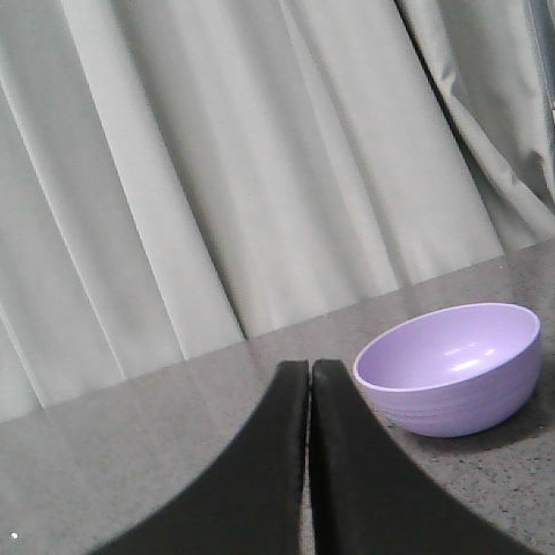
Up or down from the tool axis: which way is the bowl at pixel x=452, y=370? In gripper coordinates, pointing straight at the bowl at pixel x=452, y=370 requires the gripper to move down.
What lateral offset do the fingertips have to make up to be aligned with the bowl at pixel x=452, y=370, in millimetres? Roughly 115 millimetres right for the bowl at pixel x=452, y=370.
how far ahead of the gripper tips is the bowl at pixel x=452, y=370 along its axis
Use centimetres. About 29.3 centimetres, forward only.
